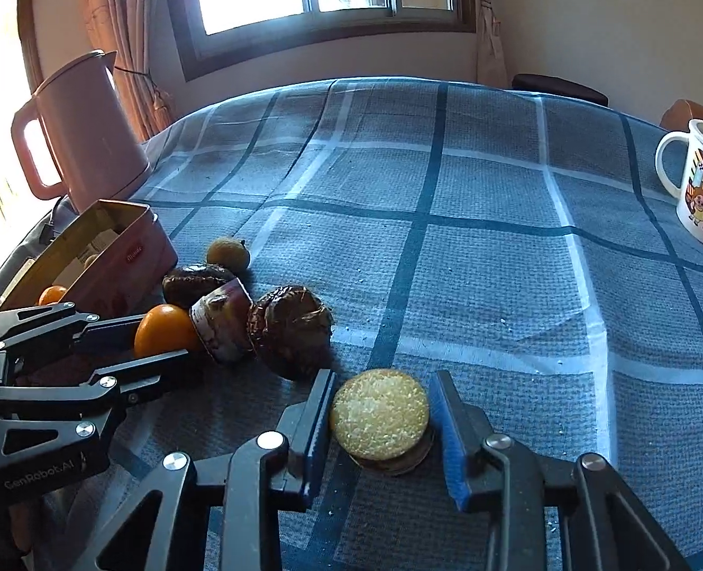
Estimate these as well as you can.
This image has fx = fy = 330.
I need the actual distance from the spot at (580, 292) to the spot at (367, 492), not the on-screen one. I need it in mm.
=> 145 millimetres
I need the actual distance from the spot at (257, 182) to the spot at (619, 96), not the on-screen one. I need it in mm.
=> 2318 millimetres
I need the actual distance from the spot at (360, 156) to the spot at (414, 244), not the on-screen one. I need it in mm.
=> 135 millimetres
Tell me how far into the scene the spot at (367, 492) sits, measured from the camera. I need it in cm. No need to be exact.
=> 10 centimetres
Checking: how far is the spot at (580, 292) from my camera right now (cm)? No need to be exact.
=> 14 centimetres
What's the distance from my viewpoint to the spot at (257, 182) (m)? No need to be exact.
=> 0.29 metres
